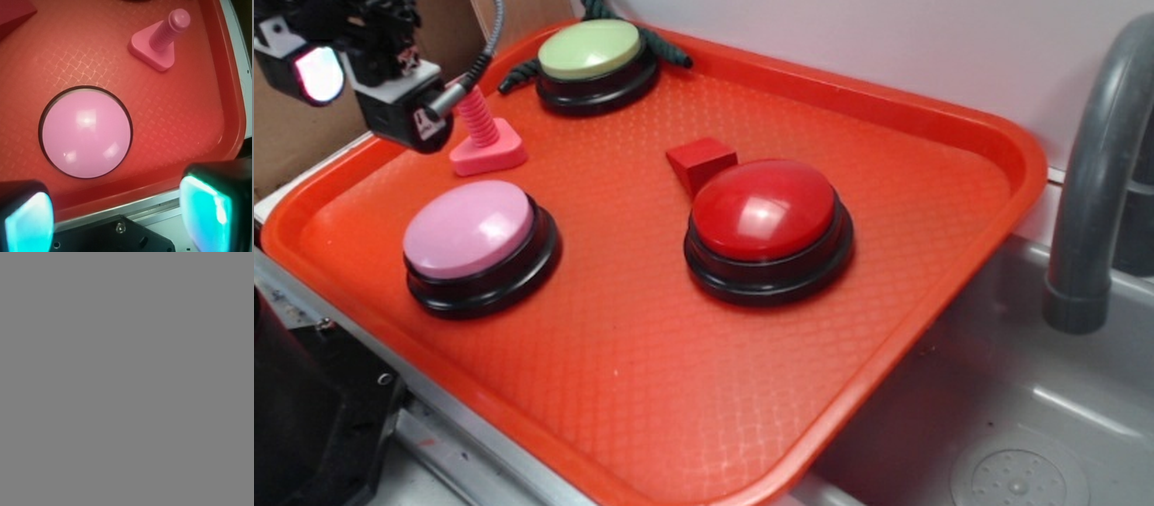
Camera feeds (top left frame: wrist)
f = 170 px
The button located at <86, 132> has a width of 2.9 in.
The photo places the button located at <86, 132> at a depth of 5.3 in.
